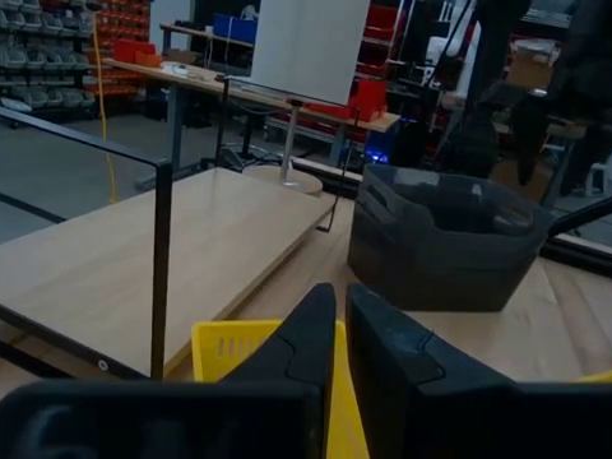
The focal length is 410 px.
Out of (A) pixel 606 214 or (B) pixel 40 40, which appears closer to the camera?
(A) pixel 606 214

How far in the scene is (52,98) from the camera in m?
3.502

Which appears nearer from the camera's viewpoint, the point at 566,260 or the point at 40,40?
the point at 566,260

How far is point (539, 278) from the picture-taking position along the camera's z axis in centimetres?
63.3

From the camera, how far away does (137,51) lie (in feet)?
8.591

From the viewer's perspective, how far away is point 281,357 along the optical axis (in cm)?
6.6

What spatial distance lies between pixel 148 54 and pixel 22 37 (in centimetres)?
150.9

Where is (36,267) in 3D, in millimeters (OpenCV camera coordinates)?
(-218, 30, 331)

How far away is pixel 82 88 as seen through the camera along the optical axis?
3.706 m

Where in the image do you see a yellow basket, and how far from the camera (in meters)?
[230, 347], 0.295 meters

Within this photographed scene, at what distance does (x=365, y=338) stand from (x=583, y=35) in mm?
496

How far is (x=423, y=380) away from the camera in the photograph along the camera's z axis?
0.060 m

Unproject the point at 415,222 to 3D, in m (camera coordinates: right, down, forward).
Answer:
(0.113, -0.007, 0.426)

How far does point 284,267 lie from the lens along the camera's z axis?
20.23 inches

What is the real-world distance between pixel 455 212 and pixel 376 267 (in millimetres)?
158

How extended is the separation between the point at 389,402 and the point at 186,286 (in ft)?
1.016

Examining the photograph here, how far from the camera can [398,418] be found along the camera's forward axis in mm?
67

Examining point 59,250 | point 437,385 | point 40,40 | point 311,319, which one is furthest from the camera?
point 40,40
